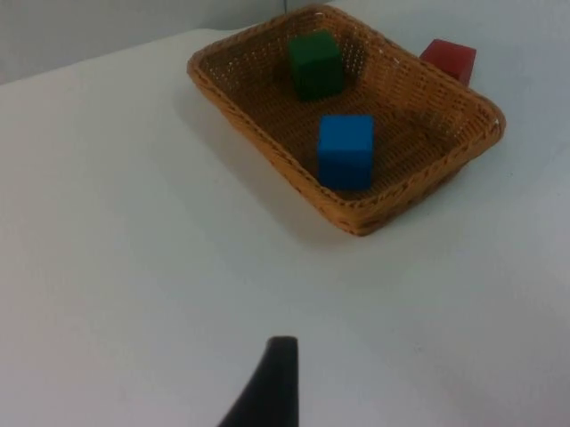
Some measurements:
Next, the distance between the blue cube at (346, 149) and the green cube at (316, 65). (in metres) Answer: 0.141 metres
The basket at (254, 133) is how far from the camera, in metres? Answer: 0.500 metres
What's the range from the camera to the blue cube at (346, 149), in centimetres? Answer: 47.9 centimetres
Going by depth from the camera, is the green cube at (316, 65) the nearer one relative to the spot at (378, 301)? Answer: no
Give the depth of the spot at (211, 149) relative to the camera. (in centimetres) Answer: 58.4 centimetres
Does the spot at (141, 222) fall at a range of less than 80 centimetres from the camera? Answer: yes
